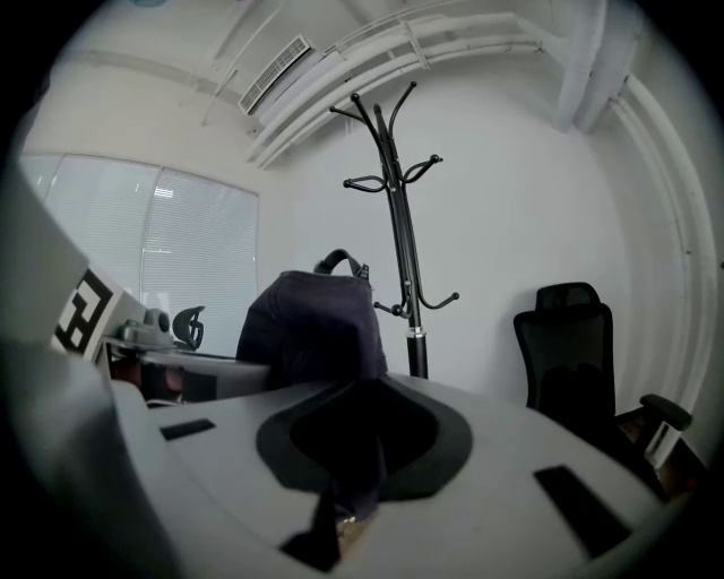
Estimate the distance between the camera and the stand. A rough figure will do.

41cm

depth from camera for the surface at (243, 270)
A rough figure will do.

150cm

